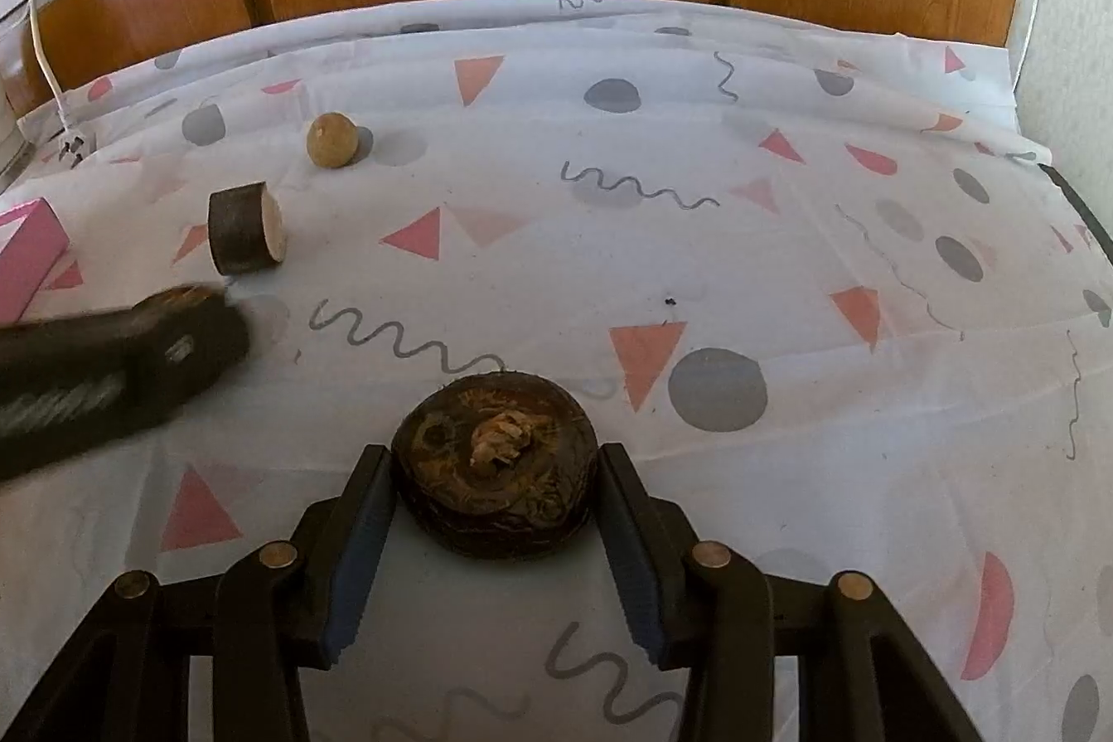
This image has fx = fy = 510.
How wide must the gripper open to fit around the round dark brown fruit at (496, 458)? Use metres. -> about 0.04m
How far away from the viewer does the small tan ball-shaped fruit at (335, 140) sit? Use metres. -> about 0.22m
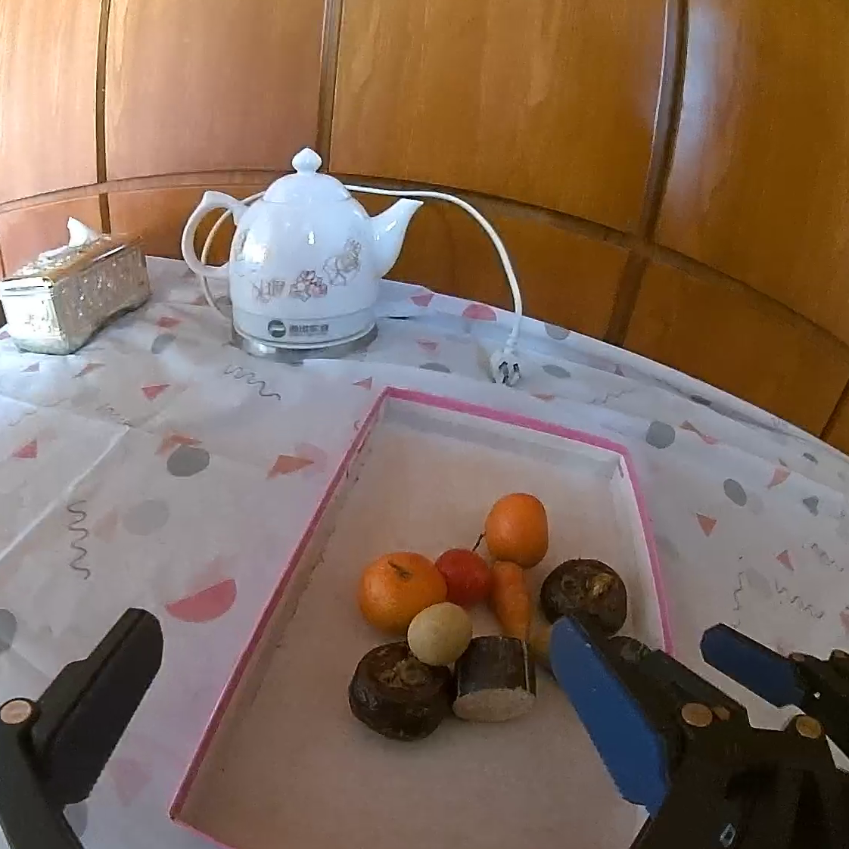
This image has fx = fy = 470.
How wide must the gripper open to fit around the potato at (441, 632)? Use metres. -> about 0.03m
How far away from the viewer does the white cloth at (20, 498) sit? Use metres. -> about 0.26m
